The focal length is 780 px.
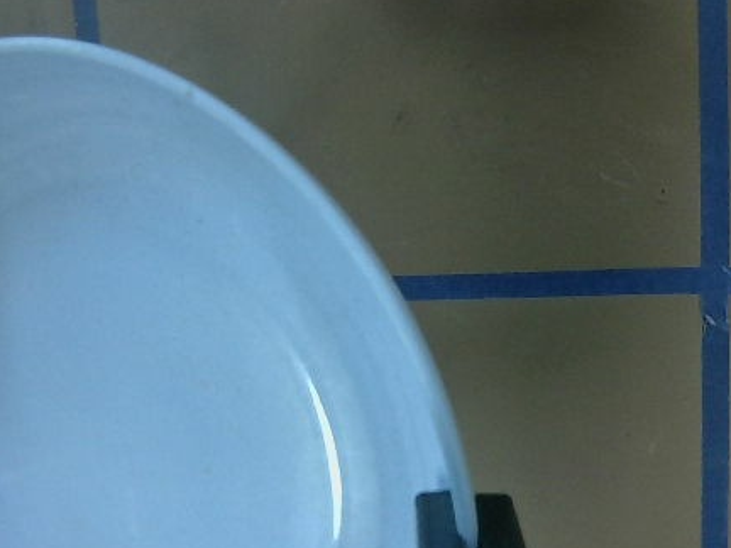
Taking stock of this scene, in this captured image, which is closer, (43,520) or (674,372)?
(43,520)

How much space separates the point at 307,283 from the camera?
0.504 feet

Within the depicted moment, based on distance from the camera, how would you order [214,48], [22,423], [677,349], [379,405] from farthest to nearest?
[214,48], [677,349], [22,423], [379,405]

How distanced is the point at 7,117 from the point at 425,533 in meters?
0.114

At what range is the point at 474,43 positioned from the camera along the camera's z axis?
286 millimetres

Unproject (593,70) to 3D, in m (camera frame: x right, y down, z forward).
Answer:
(0.083, -0.074, 0.278)

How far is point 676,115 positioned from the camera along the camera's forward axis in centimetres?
27.5

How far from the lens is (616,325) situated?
29.1 centimetres

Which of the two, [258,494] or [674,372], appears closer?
[258,494]

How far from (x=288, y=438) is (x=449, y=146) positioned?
0.160 metres

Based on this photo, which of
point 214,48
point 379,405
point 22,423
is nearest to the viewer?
point 379,405

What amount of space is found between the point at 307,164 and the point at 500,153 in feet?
0.247

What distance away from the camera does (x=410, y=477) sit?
152mm

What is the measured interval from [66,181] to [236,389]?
56 millimetres

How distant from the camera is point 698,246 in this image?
0.919 feet

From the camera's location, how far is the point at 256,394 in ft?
0.548

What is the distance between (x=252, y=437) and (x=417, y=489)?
0.128 ft

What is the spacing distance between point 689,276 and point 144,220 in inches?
8.01

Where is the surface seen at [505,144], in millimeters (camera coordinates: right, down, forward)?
(52, -49, 290)

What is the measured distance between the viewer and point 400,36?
0.292 m

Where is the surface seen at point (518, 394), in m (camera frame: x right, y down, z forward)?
(0.060, 0.047, 0.304)

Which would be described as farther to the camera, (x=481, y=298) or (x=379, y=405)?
(x=481, y=298)

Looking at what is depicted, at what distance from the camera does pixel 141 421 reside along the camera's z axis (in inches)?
6.99
